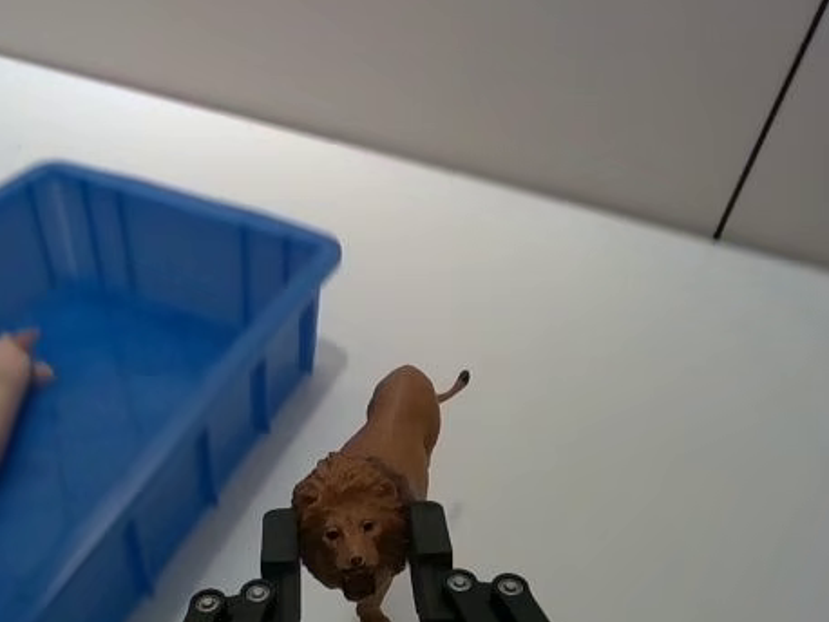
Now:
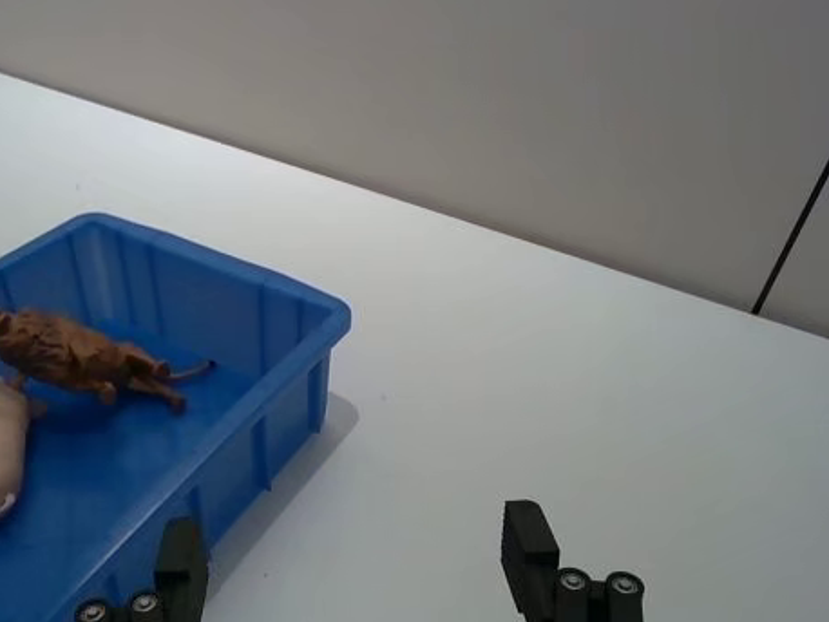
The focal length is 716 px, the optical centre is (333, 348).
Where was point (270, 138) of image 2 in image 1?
[222, 90]
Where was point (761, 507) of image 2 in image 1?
[747, 415]
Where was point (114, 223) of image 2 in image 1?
[77, 172]
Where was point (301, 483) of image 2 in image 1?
[299, 425]
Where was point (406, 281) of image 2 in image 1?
[378, 224]
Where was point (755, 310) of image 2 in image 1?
[717, 234]
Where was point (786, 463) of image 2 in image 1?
[765, 374]
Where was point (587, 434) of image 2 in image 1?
[575, 359]
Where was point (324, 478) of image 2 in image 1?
[322, 418]
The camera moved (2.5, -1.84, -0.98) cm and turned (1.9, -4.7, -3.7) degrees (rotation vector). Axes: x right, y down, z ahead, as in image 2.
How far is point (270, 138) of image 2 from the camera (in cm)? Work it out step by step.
In image 1: (222, 90)
Lens distortion: small
With the camera's turn undone = (222, 90) rotated by (-1.9, 4.7, 3.7) degrees = (298, 114)
Parallax in x = 298 - 270 = 28 px
Pixels from centre = 298 - 333 = -35 px
Depth = (focal length * move right - pixels from centre * move ahead) / parallax = (716 * 2.5 - (-35) * (-0.98)) / 28 = (1790 - 34.3) / 28 = 1755.7 / 28 = 62.7 cm
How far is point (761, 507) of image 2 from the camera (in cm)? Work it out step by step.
In image 1: (747, 415)
Lens distortion: small
With the camera's turn undone = (747, 415) rotated by (-1.9, 4.7, 3.7) degrees = (825, 473)
Parallax in x = 825 - 761 = 64 px
Pixels from centre = 825 - 333 = 492 px
Depth = (focal length * move right - pixels from centre * move ahead) / parallax = (716 * 2.5 - 492 * (-0.98)) / 64 = (1790 - (-482.16)) / 64 = 2272.16 / 64 = 35.5 cm
